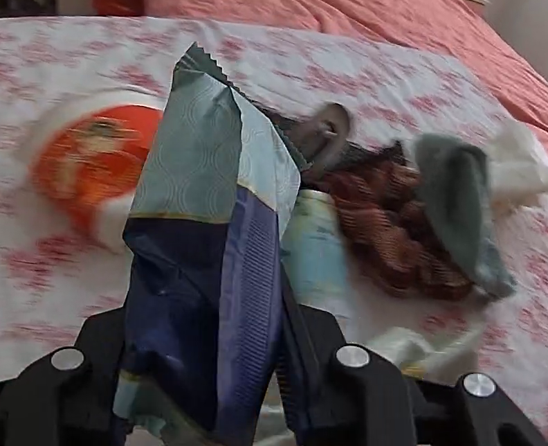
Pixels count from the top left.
Q: What distance is the blue-and-teal snack wrapper at (207, 247) from the camera at? (in cm)
A: 8cm
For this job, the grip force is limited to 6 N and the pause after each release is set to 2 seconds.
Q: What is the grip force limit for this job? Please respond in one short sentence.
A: The grip force limit is 6 N.
Q: From the camera, how far is the point at (3, 370)? (in cm)
A: 15cm
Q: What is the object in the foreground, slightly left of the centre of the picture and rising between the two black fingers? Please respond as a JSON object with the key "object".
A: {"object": "blue-and-teal wrapper"}
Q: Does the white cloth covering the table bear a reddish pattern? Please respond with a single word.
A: Yes
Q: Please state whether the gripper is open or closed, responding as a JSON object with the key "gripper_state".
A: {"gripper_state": "closed"}
Q: From where this photo was taken, how far away is the point at (122, 347)? (in cm)
A: 8cm
Q: What is the Euclidean distance between the point at (16, 266) and the blue-and-teal snack wrapper at (207, 247)? (in cm)
A: 15cm
